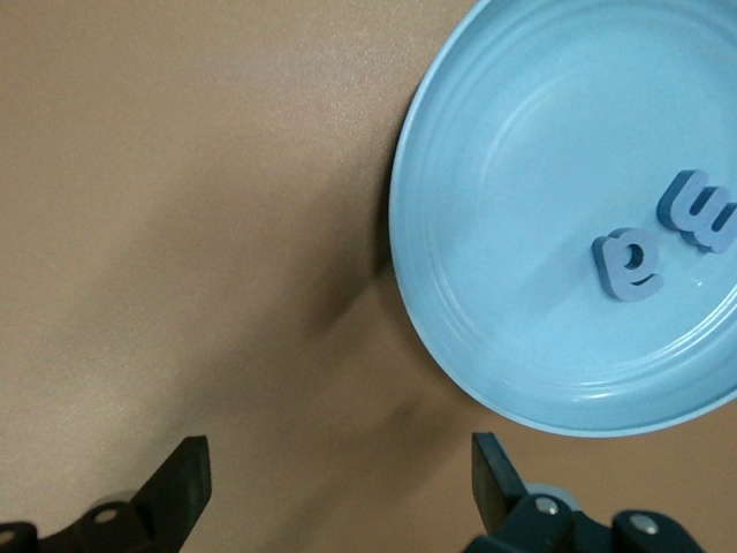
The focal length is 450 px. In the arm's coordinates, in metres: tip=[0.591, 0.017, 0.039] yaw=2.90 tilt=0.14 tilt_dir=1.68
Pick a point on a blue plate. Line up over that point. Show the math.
Blue plate: pixel (462, 333)
Going straight down, the gripper lands at: (342, 385)
Gap right in the picture ≈ 0.052 m
Gap up in the picture ≈ 0.028 m
Picture right, in the arm's axes = (cos(yaw), sin(yaw)) = (cos(2.90), sin(2.90)) = (-0.971, 0.239)
Picture up, in the arm's axes = (-sin(yaw), cos(yaw)) = (-0.239, -0.971)
Move = gap right · picture right + gap up · picture up = 0.052 · (-0.971, 0.239) + 0.028 · (-0.239, -0.971) = (-0.057, -0.015) m
New position = tip + move = (0.591, 0.017) + (-0.057, -0.015) = (0.534, 0.002) m
Length of the move = √((-0.057)² + (-0.015)²) = 0.059 m
Lined up to begin with (within 0.02 m)? 0.059 ≥ 0.02, so no
